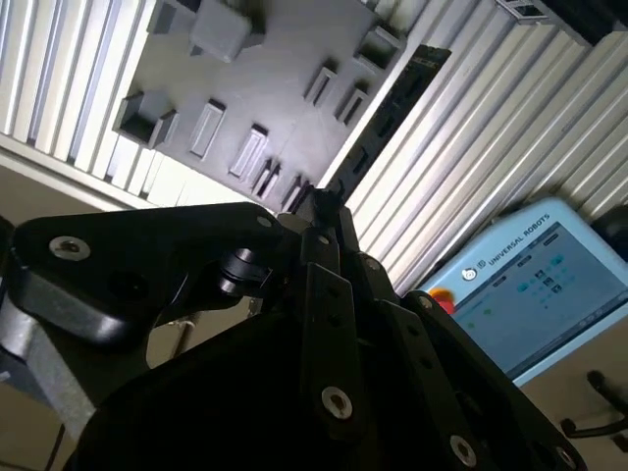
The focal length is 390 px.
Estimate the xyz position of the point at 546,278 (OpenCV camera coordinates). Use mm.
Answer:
(274, 51, 453)

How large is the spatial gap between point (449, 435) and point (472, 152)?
0.393m

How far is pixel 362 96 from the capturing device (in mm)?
353

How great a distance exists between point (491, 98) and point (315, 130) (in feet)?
0.582

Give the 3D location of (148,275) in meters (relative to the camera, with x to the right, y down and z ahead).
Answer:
(-0.032, 0.008, 0.074)

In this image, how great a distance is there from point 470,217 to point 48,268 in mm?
443

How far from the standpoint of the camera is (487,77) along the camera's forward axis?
0.374m

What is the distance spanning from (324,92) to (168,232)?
0.301m

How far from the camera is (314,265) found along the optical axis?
9.8 cm

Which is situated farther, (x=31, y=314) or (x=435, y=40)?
(x=435, y=40)

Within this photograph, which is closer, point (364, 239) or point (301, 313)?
point (301, 313)

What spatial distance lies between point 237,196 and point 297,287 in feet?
1.142

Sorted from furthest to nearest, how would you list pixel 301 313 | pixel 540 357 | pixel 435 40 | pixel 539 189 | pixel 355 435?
pixel 540 357 → pixel 539 189 → pixel 435 40 → pixel 301 313 → pixel 355 435

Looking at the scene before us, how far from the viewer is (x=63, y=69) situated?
1.197 feet

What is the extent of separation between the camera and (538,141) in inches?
15.92

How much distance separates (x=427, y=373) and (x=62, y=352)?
0.066m

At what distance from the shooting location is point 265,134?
1.279ft

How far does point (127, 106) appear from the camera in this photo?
34.5 centimetres

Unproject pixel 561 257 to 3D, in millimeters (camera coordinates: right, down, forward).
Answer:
(285, 26, 441)

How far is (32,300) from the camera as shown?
6.5 centimetres

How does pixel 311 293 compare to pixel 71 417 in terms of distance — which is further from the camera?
pixel 311 293

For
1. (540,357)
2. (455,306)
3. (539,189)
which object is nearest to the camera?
(539,189)

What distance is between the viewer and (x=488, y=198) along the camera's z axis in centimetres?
43.5
